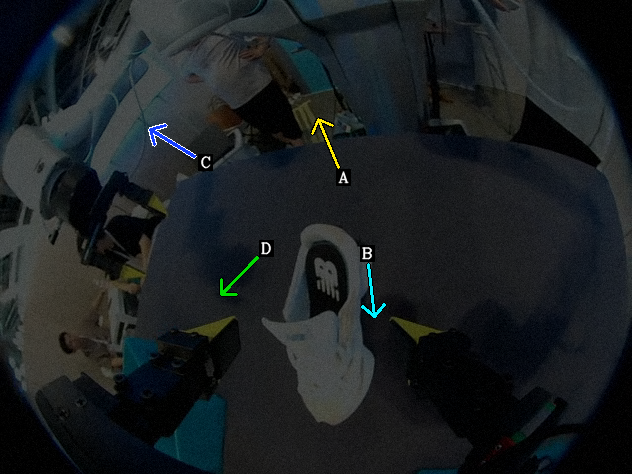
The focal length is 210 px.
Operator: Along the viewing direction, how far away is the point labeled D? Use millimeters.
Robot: Close to 439 mm.
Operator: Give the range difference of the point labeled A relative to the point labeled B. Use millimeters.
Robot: That's about 1518 mm.
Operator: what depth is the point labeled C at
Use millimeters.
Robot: I'd say 1237 mm.
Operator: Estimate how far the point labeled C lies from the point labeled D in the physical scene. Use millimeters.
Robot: It's about 1867 mm.
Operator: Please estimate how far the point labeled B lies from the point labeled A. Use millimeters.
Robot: I'd say 2013 mm.
